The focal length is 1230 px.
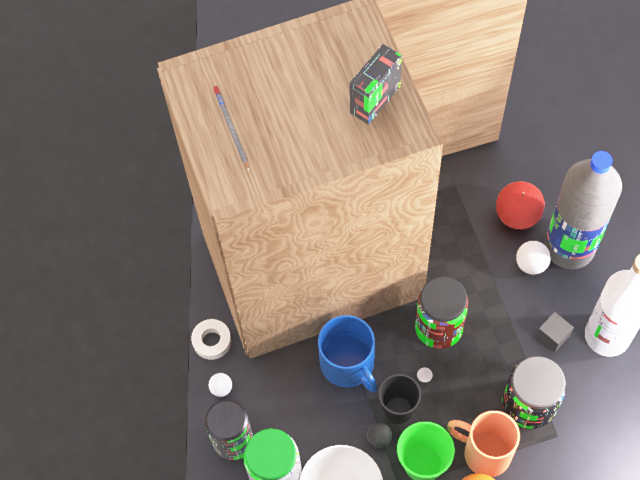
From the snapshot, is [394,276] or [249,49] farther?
[394,276]

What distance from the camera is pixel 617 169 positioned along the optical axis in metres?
2.175

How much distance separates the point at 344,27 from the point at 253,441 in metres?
0.636

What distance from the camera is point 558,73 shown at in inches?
89.03

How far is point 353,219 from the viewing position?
5.596ft

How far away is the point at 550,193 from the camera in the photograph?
216.0cm

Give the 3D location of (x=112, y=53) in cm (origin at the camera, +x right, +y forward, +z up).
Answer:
(-54.2, 321.2, 48.7)

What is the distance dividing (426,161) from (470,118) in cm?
49.6

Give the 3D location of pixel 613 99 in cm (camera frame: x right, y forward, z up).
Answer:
(53.4, 223.5, 25.5)

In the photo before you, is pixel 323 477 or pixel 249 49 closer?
pixel 249 49

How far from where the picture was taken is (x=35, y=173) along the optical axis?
3070 millimetres

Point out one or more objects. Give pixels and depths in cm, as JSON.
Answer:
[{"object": "mug", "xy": [490, 440], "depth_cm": 197.2}]

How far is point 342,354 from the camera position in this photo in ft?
6.693

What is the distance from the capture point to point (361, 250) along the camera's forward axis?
1.811 meters

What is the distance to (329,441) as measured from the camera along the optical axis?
6.515 feet

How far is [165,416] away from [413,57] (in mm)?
1254

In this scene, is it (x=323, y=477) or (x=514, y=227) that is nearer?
(x=323, y=477)

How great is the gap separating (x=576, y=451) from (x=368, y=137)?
688 mm
